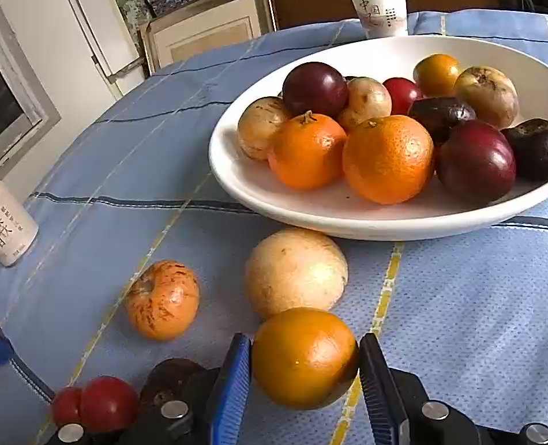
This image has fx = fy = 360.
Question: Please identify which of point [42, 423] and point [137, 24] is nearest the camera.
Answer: point [42, 423]

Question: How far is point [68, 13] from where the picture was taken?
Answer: 113.0 cm

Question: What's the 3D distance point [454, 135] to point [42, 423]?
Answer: 28.6 cm

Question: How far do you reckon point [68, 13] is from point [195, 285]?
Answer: 158.1 cm

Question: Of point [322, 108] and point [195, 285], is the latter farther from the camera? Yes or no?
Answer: no

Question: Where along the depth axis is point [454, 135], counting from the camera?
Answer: 15.0 cm

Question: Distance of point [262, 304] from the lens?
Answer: 14.8 cm

